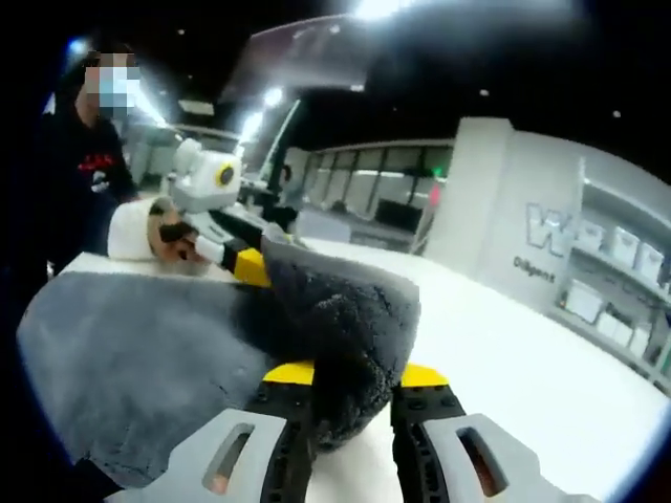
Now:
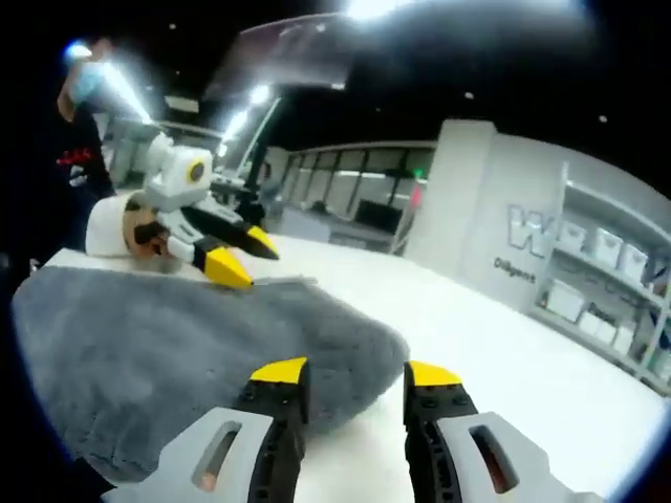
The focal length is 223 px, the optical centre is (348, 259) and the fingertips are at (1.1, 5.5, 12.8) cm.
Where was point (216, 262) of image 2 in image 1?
[248, 262]
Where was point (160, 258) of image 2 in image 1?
[186, 262]
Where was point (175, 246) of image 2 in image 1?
[204, 246]
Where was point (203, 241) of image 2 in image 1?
[234, 242]
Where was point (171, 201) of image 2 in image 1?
[199, 202]
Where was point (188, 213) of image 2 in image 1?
[216, 216]
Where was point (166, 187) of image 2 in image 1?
[194, 188]
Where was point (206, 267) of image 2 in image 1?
[236, 267]
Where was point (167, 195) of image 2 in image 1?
[195, 196]
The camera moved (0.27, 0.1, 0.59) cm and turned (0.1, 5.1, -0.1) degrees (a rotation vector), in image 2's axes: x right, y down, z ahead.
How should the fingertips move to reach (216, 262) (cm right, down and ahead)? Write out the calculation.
Match in image 1: (248, 262)
Lens distortion: too large to triangulate
Depth by eye ≈ 17.6 cm
Right of the camera ≈ -12.0 cm
Down from the camera ≈ 0.2 cm
From the fingertips = (right, down, depth) - fingertips = (-12.0, 0.2, 17.6) - (1.1, 5.5, 12.8) = (-13.1, -5.3, 4.8) cm
If I closed now, would that point be between the fingertips? no
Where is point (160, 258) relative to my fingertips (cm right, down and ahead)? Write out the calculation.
Match in image 1: (186, 262)
Lens distortion: too large to triangulate
Depth by eye ≈ 19.6 cm
Right of the camera ≈ -22.6 cm
Down from the camera ≈ -0.2 cm
From the fingertips = (right, down, depth) - fingertips = (-22.6, -0.2, 19.6) - (1.1, 5.5, 12.8) = (-23.7, -5.7, 6.8) cm
If I closed now, would that point be between the fingertips? no
